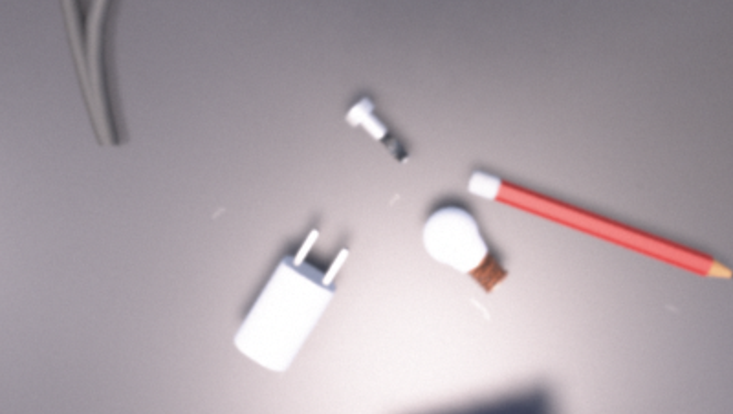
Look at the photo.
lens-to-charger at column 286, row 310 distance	33.7 centimetres
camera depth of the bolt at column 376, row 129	34.2 centimetres
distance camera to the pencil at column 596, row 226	34.2 centimetres
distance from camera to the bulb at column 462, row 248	33.6 centimetres
